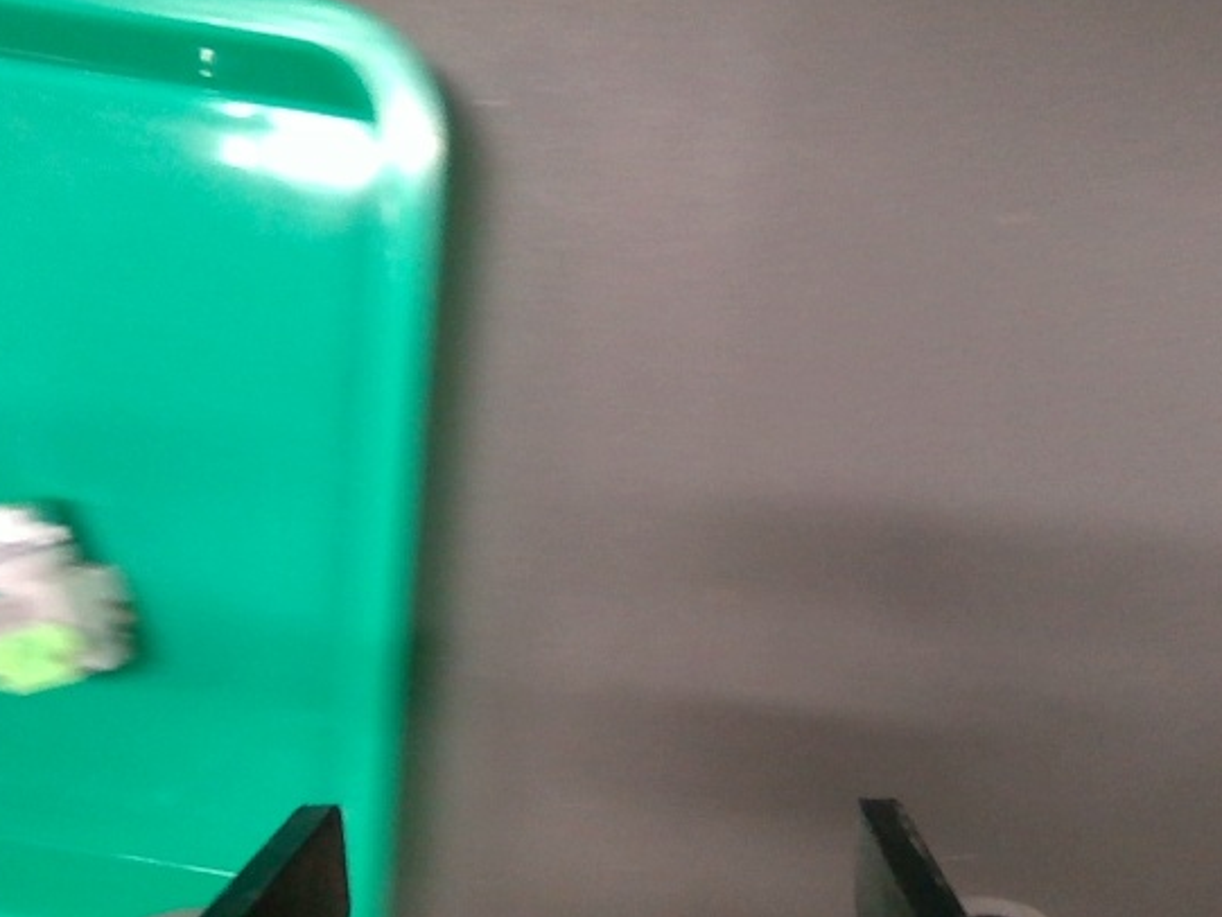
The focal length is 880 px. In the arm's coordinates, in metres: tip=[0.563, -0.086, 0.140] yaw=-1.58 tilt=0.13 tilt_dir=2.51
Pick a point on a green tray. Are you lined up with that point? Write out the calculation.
Green tray: at (188, 170)
Going straight down, the gripper lands at: (660, 627)
Error right in the image ≈ -0.149 m
Error up in the image ≈ 0.157 m
Image right, in the arm's axes = (cos(yaw), sin(yaw)) = (cos(-1.58), sin(-1.58)) = (-0.009, -1.000)
Image up, in the arm's axes = (-sin(yaw), cos(yaw)) = (1.000, -0.009)
Move = error right * image right + error up * image up = -0.149 * (-0.009, -1.000) + 0.157 * (1.000, -0.009) = (0.158, 0.148) m
Target = tip + move = (0.563, -0.086) + (0.158, 0.148) = (0.721, 0.062) m
Distance to move = sqrt(0.158^2 + 0.148^2) = 0.216 m
Lined up (within 0.02 m)? 0.216 >= 0.02, so no
